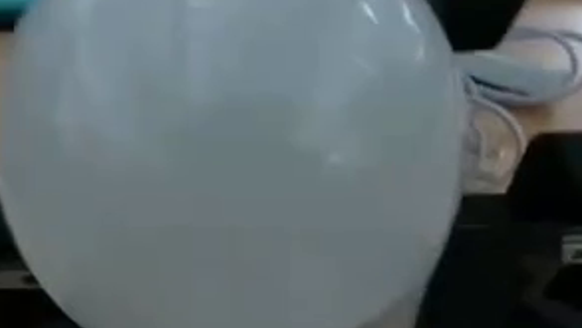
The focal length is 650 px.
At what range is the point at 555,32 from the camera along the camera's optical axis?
429 mm

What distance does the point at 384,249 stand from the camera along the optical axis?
0.201 feet

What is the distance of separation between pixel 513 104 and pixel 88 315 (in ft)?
1.089

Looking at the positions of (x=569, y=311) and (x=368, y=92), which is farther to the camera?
(x=569, y=311)

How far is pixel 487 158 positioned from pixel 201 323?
275mm

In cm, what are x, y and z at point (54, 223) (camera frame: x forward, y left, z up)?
(6.0, 2.2, -0.6)

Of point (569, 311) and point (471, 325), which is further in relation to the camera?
point (471, 325)

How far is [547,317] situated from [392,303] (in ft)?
0.142

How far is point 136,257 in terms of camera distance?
59 millimetres

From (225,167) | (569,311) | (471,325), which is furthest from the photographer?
(471,325)

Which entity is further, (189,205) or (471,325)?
(471,325)

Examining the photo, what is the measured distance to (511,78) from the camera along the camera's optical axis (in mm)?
360

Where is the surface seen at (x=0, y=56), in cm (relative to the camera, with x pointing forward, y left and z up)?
(40.0, 18.1, 6.7)

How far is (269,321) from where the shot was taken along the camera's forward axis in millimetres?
60

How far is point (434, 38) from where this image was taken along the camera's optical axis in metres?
0.067

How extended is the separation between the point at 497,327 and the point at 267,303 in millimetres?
91

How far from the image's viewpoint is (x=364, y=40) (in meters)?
0.062

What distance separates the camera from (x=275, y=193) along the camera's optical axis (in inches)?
2.30

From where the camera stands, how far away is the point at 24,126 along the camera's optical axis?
0.197ft

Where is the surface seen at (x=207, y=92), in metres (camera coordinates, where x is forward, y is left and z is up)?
(0.058, 0.007, 0.006)

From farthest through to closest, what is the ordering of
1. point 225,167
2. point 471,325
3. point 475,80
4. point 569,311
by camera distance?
point 475,80
point 471,325
point 569,311
point 225,167
